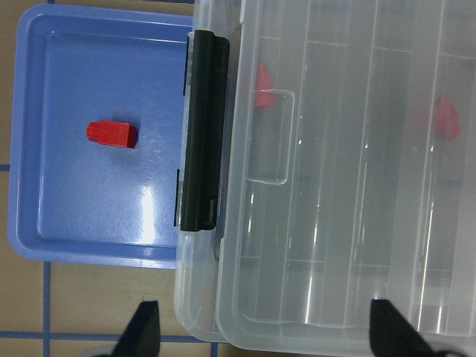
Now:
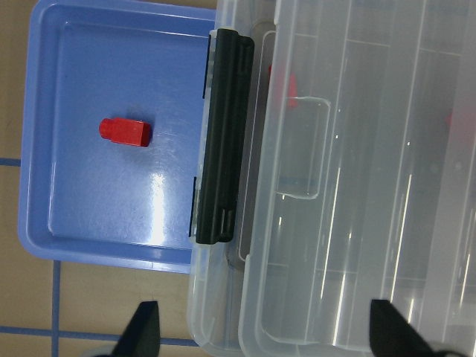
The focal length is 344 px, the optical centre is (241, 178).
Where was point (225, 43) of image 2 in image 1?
[202, 43]
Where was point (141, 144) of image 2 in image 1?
[128, 146]
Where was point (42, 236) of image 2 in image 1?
[32, 239]
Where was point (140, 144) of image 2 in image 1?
[127, 146]
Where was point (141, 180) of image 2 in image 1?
[128, 180]
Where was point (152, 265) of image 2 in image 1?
[141, 262]
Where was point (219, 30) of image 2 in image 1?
[195, 31]
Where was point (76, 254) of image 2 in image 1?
[66, 255]
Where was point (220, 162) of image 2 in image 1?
[201, 154]
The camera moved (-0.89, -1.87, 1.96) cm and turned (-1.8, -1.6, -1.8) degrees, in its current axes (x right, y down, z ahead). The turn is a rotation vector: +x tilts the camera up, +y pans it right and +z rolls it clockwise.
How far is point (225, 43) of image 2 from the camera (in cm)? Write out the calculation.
In image 1: (202, 43)
Lens distortion: small
With the camera's turn undone = (202, 43) rotated by (1.8, 1.6, 1.8) degrees = (216, 30)
Shift in y = 30 - 43 = -13 px
Pixels from centre = 30 - 178 = -148 px
Depth = (focal length * move down - pixels from centre * move ahead) / shift = (344 * (-1.87) - (-148) * 1.96) / (-13) = (-643.28 - (-290.08)) / (-13) = -353.2 / (-13) = 27.2 cm
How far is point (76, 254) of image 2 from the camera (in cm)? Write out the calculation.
In image 1: (66, 255)
Lens distortion: small
With the camera's turn undone = (66, 255) rotated by (1.8, 1.6, 1.8) degrees = (77, 237)
Shift in y = 237 - 254 = -17 px
Pixels from centre = 237 - 178 = 59 px
Depth = (focal length * move down - pixels from centre * move ahead) / shift = (344 * (-1.87) - 59 * 1.96) / (-17) = (-643.28 - 115.64) / (-17) = -758.92 / (-17) = 44.6 cm
